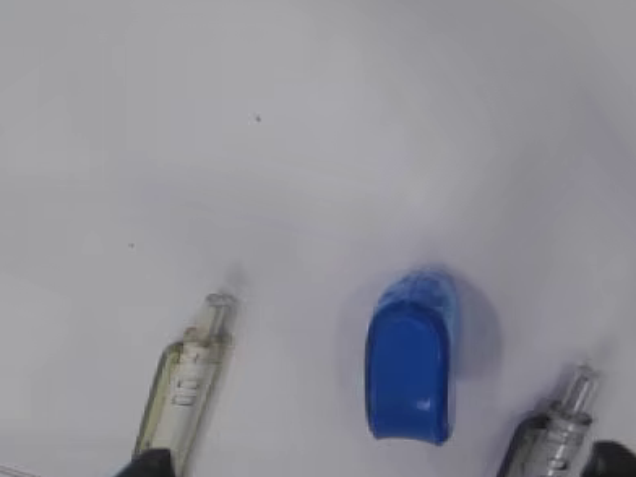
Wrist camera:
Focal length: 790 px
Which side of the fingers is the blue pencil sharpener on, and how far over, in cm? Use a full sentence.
The lateral move that lines the hand up with the blue pencil sharpener is 0.9 cm right.
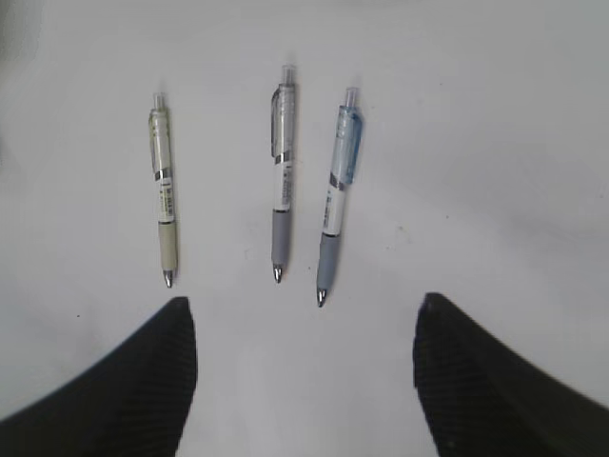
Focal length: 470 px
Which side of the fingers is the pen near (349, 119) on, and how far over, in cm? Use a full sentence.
The lateral move that lines the hand up with the pen near (349, 119) is 3.3 cm right.
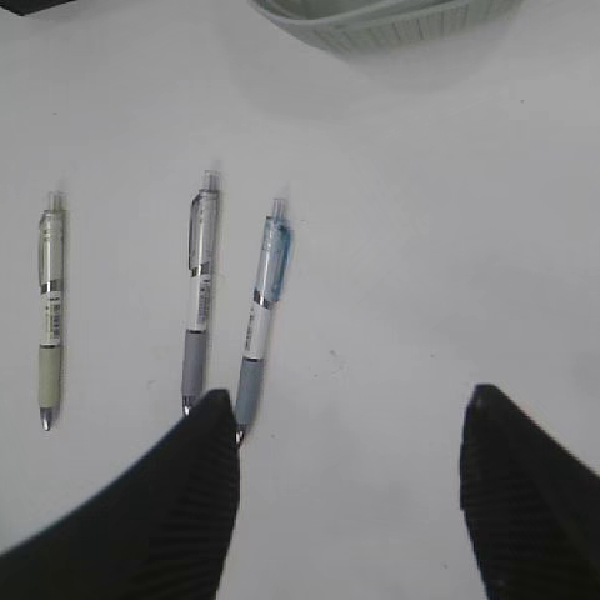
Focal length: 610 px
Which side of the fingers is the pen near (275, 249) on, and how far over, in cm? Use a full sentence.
The lateral move that lines the hand up with the pen near (275, 249) is 3.6 cm left.
